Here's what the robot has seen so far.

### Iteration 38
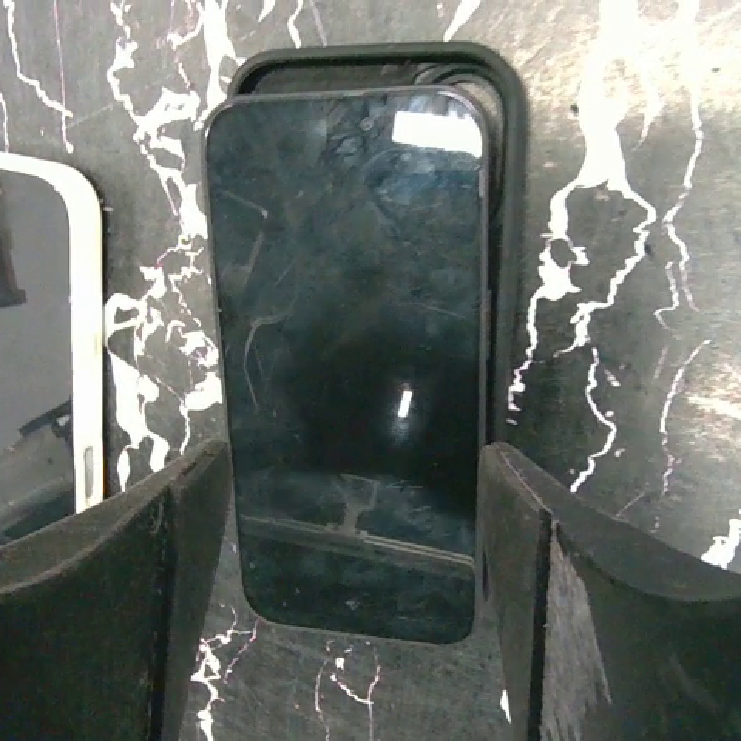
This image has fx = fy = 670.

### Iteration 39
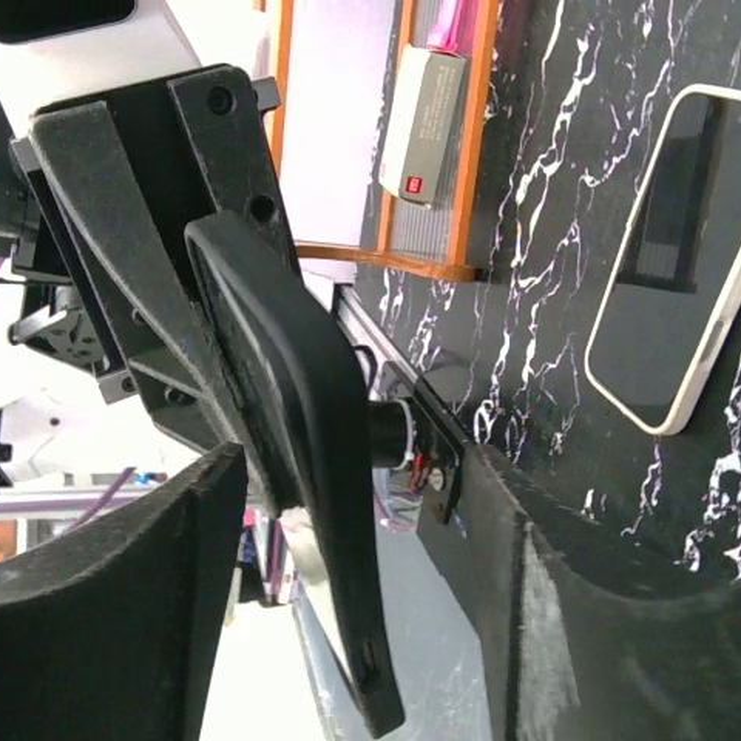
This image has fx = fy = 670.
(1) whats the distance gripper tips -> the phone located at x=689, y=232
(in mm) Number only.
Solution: 222
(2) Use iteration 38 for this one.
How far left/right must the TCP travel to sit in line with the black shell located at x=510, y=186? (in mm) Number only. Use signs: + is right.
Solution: 37
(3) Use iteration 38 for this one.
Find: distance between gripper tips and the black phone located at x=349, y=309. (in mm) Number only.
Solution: 39
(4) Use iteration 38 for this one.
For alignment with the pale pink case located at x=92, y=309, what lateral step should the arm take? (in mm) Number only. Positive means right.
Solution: -82
